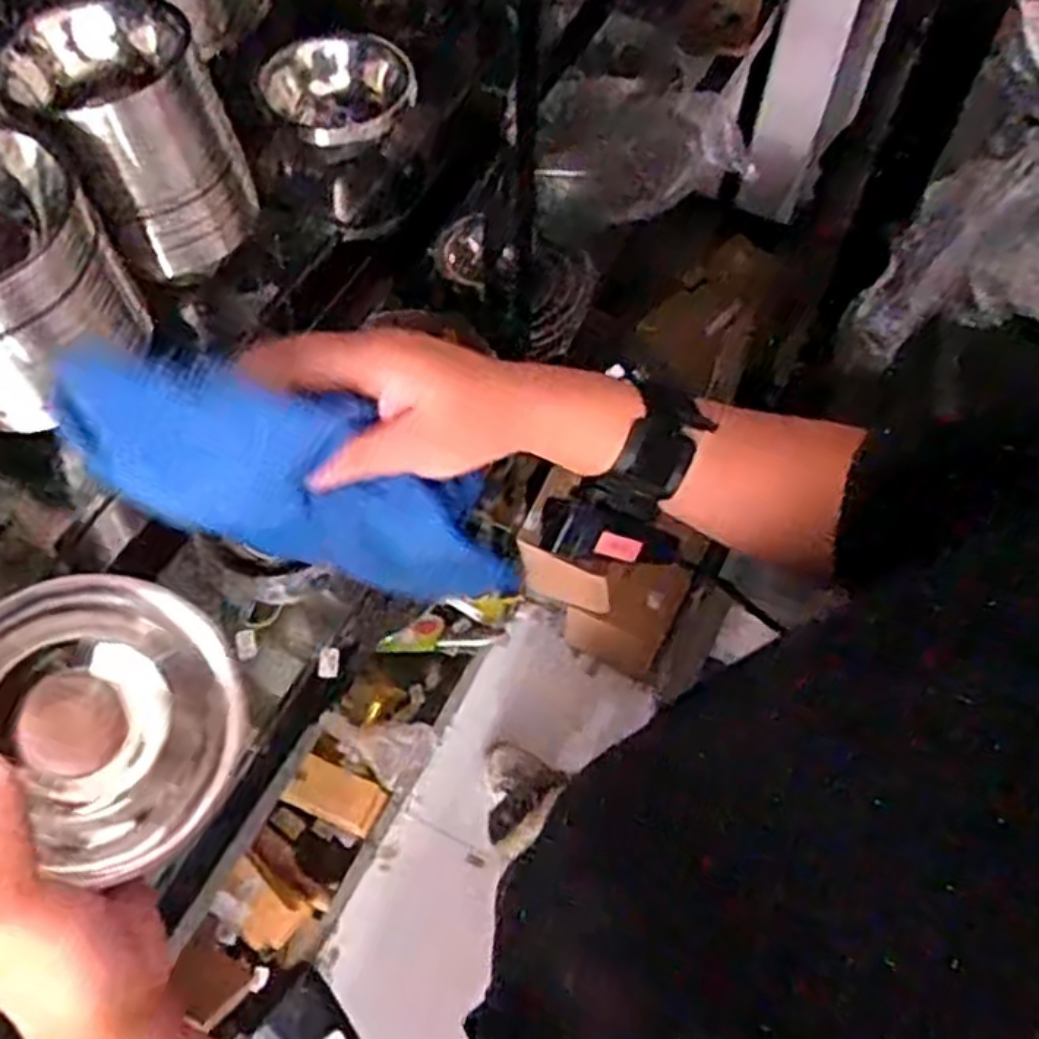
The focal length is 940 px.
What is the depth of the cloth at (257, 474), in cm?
43.8
